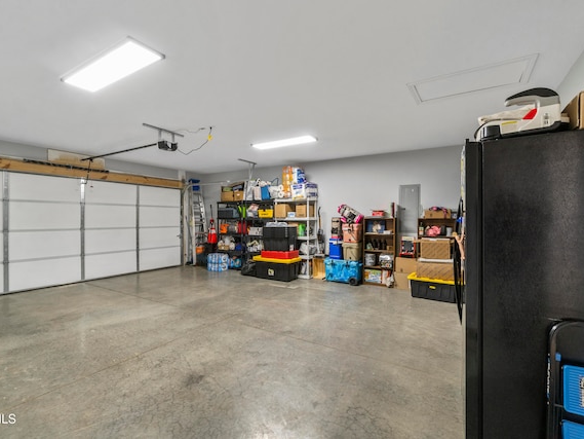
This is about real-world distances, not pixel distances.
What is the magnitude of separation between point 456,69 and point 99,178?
730 cm

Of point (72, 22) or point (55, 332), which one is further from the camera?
point (55, 332)

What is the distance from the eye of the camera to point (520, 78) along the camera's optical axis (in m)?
2.72

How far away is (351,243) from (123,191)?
5898 millimetres

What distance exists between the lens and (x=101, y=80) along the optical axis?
2.75m

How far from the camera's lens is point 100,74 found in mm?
2630

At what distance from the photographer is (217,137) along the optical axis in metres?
4.78

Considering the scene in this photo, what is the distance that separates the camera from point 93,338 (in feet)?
10.5

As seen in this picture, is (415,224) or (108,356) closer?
(108,356)

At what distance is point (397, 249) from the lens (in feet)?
19.3

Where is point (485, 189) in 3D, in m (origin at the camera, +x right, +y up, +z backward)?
(0.79, 0.12, -1.10)

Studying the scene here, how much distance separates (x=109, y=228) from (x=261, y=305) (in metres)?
4.80

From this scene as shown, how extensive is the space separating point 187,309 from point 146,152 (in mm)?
3714

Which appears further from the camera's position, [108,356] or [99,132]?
[99,132]

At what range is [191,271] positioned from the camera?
7.39 meters

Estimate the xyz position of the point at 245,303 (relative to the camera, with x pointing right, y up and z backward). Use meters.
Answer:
(-0.78, -1.42, -4.53)

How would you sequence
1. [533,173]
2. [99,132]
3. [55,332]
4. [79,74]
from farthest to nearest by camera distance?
[99,132], [55,332], [79,74], [533,173]

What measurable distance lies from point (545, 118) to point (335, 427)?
81.9 inches

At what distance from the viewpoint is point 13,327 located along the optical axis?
357 cm

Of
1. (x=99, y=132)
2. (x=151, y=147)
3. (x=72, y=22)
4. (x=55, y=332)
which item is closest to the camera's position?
(x=72, y=22)

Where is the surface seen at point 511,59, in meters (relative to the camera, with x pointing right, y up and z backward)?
(1.93, 1.41, -2.38)

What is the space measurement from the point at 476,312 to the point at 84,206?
25.0 ft

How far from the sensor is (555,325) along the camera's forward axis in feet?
3.27
